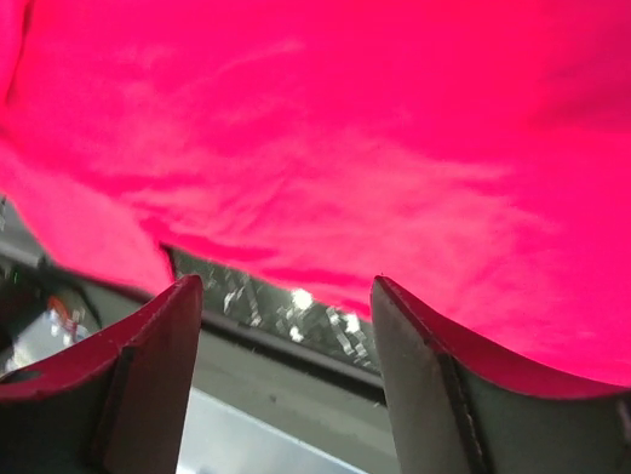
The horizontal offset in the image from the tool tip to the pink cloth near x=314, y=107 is 12 millimetres right.
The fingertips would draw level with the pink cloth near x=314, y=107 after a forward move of 90 millimetres.
